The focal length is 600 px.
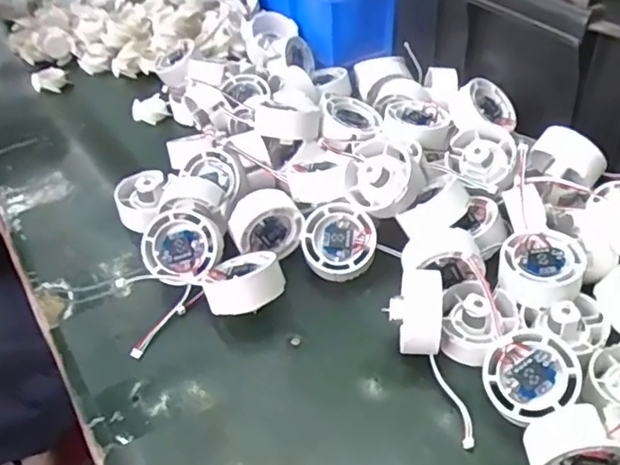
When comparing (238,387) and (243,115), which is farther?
(243,115)

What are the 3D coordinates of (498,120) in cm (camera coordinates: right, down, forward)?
(15.9, -9.4, 49.9)

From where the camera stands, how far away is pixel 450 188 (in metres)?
0.425

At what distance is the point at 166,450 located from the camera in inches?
14.03

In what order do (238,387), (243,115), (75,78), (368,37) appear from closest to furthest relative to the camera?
(238,387), (243,115), (368,37), (75,78)

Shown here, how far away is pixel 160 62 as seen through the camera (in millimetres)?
694

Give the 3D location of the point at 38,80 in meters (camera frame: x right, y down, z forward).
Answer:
(-0.306, -0.172, 0.695)

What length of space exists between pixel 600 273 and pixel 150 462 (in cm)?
31.4

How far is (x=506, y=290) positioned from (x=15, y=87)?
1.962 ft

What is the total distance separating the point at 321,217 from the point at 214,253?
0.083 m

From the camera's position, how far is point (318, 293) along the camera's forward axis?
1.471 ft

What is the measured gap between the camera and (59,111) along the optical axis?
689mm

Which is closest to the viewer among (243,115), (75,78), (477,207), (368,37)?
(477,207)

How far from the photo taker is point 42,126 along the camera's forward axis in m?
0.675

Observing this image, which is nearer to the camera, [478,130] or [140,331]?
[140,331]

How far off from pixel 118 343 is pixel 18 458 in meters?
0.668

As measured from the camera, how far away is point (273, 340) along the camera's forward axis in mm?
414

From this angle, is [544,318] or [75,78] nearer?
[544,318]

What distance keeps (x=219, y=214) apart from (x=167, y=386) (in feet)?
0.457

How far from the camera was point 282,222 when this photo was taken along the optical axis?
45.5 centimetres

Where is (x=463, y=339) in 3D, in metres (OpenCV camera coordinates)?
(0.099, 0.069, 0.383)

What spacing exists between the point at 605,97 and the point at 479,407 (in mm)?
269

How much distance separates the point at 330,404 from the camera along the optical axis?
369 mm
